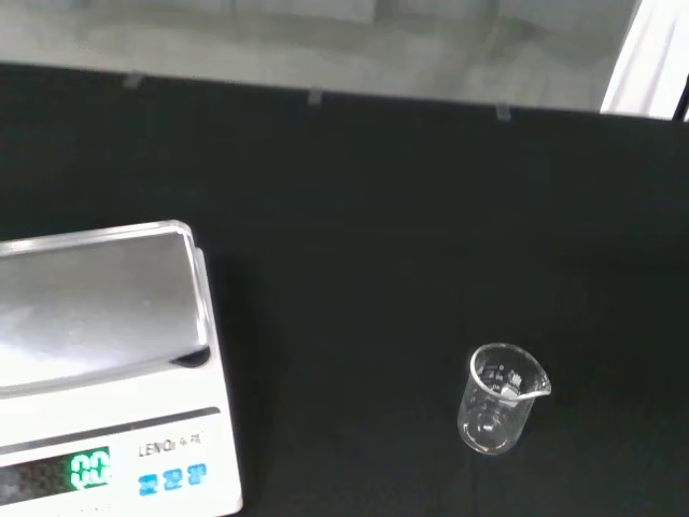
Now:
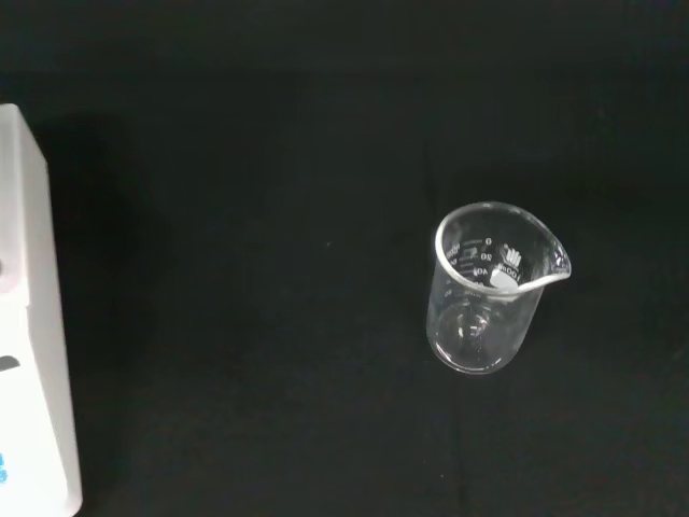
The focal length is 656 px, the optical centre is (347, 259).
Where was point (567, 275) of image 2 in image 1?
[548, 392]
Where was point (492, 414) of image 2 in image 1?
[497, 480]
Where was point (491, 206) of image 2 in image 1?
[505, 346]
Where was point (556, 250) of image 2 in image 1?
[542, 377]
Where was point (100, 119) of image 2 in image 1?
[240, 256]
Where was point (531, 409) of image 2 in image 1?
[522, 480]
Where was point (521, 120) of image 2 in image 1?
[526, 286]
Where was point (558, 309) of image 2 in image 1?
[543, 418]
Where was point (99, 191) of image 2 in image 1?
[241, 306]
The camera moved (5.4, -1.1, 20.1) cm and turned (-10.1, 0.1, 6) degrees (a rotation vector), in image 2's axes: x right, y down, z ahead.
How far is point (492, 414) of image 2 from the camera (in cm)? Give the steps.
In image 1: (497, 480)
Lens distortion: small
Without the rotation = (497, 480) rotated by (10.1, -0.1, -6) degrees = (505, 342)
Parallax in y = 342 - 414 = -72 px
Pixels from centre = 342 - 259 = 83 px
Depth = (focal length * move down - pixels from centre * move ahead) / parallax = (656 * (-1.1) - 83 * 20.1) / (-72) = (-721.6 - 1668.3) / (-72) = -2389.9 / (-72) = 33.2 cm
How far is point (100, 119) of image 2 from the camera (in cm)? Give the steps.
In image 1: (240, 256)
Lens distortion: small
Without the rotation = (240, 256) rotated by (10.1, -0.1, -6) degrees = (231, 151)
Parallax in x = 231 - 100 = 131 px
Pixels from centre = 231 - 347 = -116 px
Depth = (focal length * move right - pixels from centre * move ahead) / parallax = (656 * 5.4 - (-116) * 20.1) / 131 = (3542.4 - (-2331.6)) / 131 = 5874 / 131 = 44.8 cm
